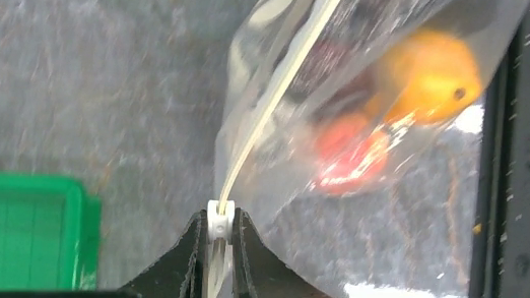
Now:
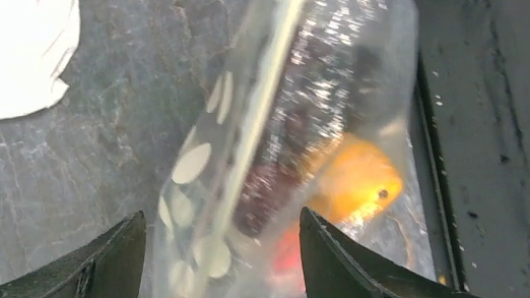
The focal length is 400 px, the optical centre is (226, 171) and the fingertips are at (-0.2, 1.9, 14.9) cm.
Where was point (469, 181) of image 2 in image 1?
out of view
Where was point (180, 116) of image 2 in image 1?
out of view
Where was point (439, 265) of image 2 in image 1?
[479, 211]
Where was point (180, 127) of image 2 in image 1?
[242, 10]
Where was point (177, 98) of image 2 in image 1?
out of view
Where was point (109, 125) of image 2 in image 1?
out of view
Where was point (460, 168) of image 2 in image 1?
out of view
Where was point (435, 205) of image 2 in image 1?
[490, 151]
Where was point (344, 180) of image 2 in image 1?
[417, 70]
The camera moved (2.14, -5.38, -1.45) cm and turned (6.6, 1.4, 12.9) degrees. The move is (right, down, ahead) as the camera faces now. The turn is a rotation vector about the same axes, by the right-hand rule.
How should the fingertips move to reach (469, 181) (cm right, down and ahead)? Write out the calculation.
Same point in image 1: out of view, so can't triangulate
Depth ≈ 31.6 cm
Right of the camera ≈ 19.5 cm
Down from the camera ≈ 0.8 cm
From the fingertips = (right, down, depth) − fingertips = (19.5, 0.8, 31.6) − (-0.2, 1.9, 14.9) = (19.7, -1.1, 16.7) cm
If I closed now, would that point be between the fingertips? no
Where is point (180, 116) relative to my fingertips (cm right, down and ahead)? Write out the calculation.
Same point in image 1: out of view, so can't triangulate
Depth ≈ 36.1 cm
Right of the camera = (x − centre x) × depth / focal length = (180 − 226) × 36.1 / 400 = -4.2 cm
Down from the camera = (y − centre y) × depth / focal length = (116 − 171) × 36.1 / 400 = -5.0 cm
From the fingertips = (right, down, depth) − fingertips = (-4.2, -5.0, 36.1) − (-0.2, 1.9, 14.9) = (-4.0, -6.9, 21.2) cm
If I closed now, would that point be between the fingertips? no
